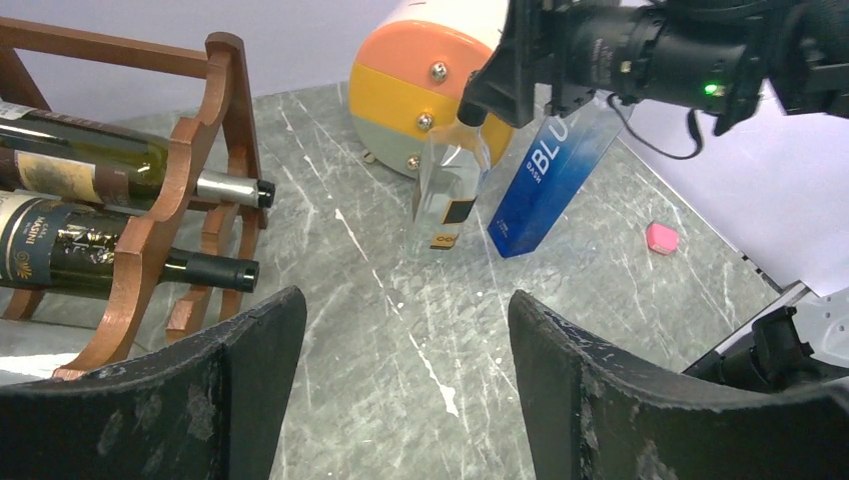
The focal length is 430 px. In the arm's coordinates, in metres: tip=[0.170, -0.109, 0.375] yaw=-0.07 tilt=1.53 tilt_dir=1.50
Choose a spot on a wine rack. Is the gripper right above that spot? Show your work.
Wine rack: pixel (216, 65)
Spot straight below the gripper: (338, 470)
Offset right in the picture ≈ -0.152 m
Offset up in the picture ≈ 0.259 m
Picture right, in the arm's axes = (cos(yaw), sin(yaw)) = (cos(-0.07), sin(-0.07)) = (0.998, -0.070)
Picture up, in the arm's axes = (-sin(yaw), cos(yaw)) = (0.070, 0.998)
Move = offset right × picture right + offset up × picture up = -0.152 × (0.998, -0.070) + 0.259 × (0.070, 0.998) = (-0.134, 0.269) m
Goal = tip + move = (0.170, -0.109) + (-0.134, 0.269) = (0.036, 0.160) m
Length of the move = √((-0.134)² + 0.269²) = 0.301 m
Lined up (within 0.02 m)? 0.301 ≥ 0.02, so no
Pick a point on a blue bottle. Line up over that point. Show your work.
Blue bottle: pixel (573, 140)
Spot straight below the gripper: (338, 470)
Offset right in the picture ≈ 0.196 m
Offset up in the picture ≈ 0.290 m
Picture right, in the arm's axes = (cos(yaw), sin(yaw)) = (cos(-0.07), sin(-0.07)) = (0.998, -0.070)
Picture up, in the arm's axes = (-sin(yaw), cos(yaw)) = (0.070, 0.998)
Move = offset right × picture right + offset up × picture up = 0.196 × (0.998, -0.070) + 0.290 × (0.070, 0.998) = (0.216, 0.276) m
Goal = tip + move = (0.170, -0.109) + (0.216, 0.276) = (0.386, 0.167) m
Length of the move = √(0.216² + 0.276²) = 0.350 m
Already lined up (within 0.02 m)? 0.350 ≥ 0.02, so no
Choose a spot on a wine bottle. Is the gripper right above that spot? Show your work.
Wine bottle: pixel (95, 162)
Spot straight below the gripper: (338, 470)
Offset right in the picture ≈ -0.250 m
Offset up in the picture ≈ 0.203 m
Picture right, in the arm's axes = (cos(yaw), sin(yaw)) = (cos(-0.07), sin(-0.07)) = (0.998, -0.070)
Picture up, in the arm's axes = (-sin(yaw), cos(yaw)) = (0.070, 0.998)
Move = offset right × picture right + offset up × picture up = -0.250 × (0.998, -0.070) + 0.203 × (0.070, 0.998) = (-0.235, 0.220) m
Goal = tip + move = (0.170, -0.109) + (-0.235, 0.220) = (-0.065, 0.111) m
Length of the move = √((-0.235)² + 0.220²) = 0.322 m
Lined up (within 0.02 m)? 0.322 ≥ 0.02, so no
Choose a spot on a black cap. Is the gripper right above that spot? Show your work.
Black cap: pixel (266, 189)
Spot straight below the gripper: (338, 470)
Offset right in the picture ≈ -0.111 m
Offset up in the picture ≈ 0.228 m
Picture right, in the arm's axes = (cos(yaw), sin(yaw)) = (cos(-0.07), sin(-0.07)) = (0.998, -0.070)
Picture up, in the arm's axes = (-sin(yaw), cos(yaw)) = (0.070, 0.998)
Move = offset right × picture right + offset up × picture up = -0.111 × (0.998, -0.070) + 0.228 × (0.070, 0.998) = (-0.095, 0.235) m
Goal = tip + move = (0.170, -0.109) + (-0.095, 0.235) = (0.075, 0.126) m
Length of the move = √((-0.095)² + 0.235²) = 0.253 m
Lined up (within 0.02 m)? 0.253 ≥ 0.02, so no
